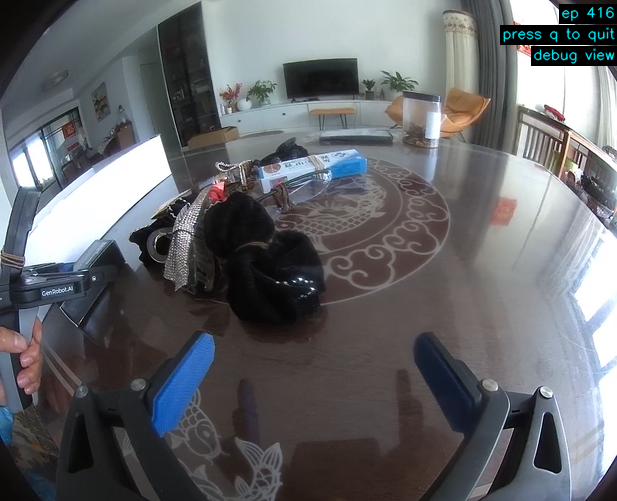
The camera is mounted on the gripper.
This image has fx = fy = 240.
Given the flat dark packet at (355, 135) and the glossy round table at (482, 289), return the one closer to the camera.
the glossy round table
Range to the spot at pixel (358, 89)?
2192 mm
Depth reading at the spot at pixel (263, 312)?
135 mm
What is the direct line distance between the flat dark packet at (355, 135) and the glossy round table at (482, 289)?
413 mm
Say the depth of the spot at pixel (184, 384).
74 mm
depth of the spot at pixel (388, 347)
129 mm
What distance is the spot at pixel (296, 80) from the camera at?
2219 mm
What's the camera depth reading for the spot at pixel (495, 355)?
110 mm
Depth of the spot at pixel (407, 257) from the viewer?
182 mm
